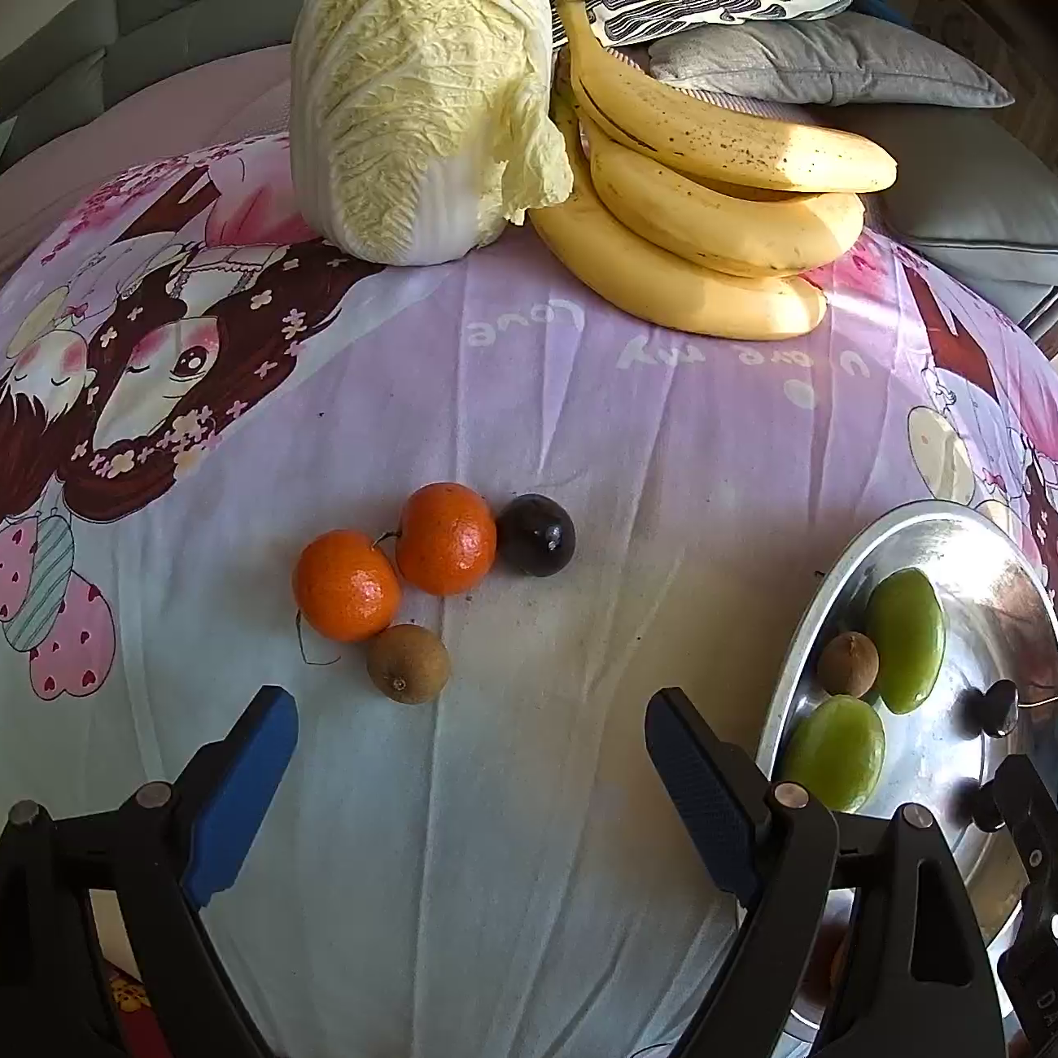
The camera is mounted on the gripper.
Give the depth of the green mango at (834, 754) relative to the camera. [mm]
~120 mm
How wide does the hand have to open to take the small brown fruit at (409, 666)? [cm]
~2.6 cm
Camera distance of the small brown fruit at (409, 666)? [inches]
~5.9 in
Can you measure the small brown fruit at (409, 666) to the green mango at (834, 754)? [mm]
~142 mm
